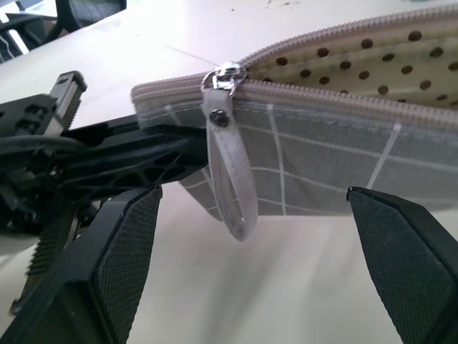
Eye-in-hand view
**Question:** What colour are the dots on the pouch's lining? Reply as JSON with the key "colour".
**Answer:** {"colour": "brown"}

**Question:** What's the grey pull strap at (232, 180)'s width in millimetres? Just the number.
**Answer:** 16

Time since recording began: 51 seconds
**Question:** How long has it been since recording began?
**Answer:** 51 seconds

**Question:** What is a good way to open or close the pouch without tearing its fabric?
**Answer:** Pull the zip tab gently along the zip

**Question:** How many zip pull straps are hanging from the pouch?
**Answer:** One

